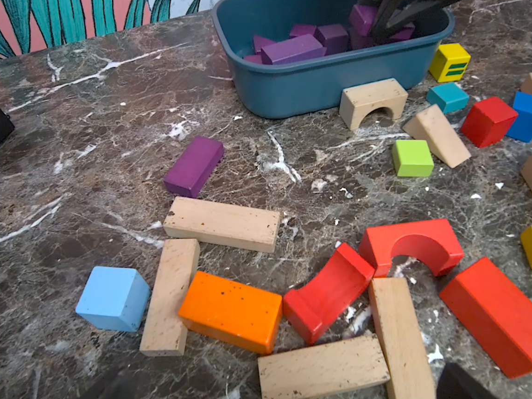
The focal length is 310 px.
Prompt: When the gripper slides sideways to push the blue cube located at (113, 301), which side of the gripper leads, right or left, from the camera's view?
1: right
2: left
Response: 2

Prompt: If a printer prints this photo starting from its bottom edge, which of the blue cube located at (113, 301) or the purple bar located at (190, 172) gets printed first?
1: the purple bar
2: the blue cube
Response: 2

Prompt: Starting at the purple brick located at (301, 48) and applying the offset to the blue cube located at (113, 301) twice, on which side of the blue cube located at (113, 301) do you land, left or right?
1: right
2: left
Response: 2

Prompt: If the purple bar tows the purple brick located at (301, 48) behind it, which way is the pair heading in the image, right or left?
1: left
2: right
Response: 1

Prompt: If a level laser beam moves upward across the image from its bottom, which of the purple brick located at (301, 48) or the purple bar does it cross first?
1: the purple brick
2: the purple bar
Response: 2

